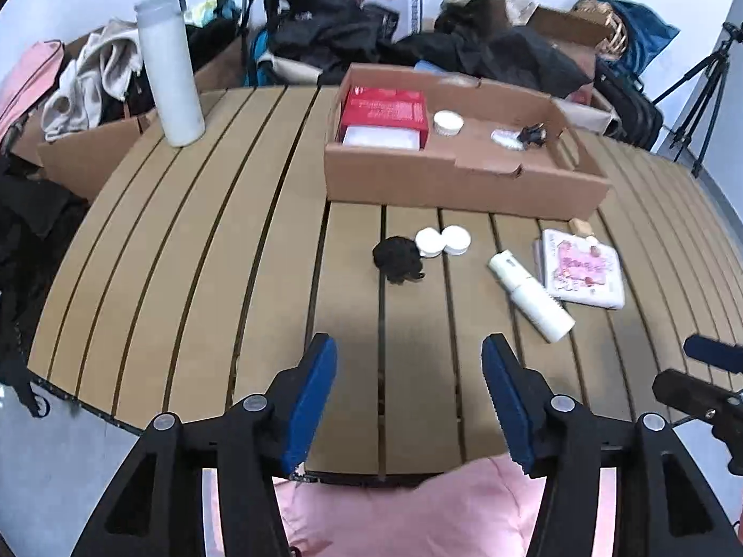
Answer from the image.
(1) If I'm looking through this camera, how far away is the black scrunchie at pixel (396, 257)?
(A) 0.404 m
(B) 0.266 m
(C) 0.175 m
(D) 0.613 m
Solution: B
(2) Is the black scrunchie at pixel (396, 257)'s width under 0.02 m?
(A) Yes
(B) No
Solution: B
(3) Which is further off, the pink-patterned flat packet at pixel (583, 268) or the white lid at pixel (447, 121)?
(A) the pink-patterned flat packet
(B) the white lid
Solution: B
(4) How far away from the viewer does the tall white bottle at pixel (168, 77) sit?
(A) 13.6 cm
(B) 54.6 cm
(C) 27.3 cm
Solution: C
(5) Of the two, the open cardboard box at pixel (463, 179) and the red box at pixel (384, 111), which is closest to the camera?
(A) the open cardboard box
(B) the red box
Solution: A
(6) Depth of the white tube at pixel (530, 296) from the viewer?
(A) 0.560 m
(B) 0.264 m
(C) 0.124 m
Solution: B
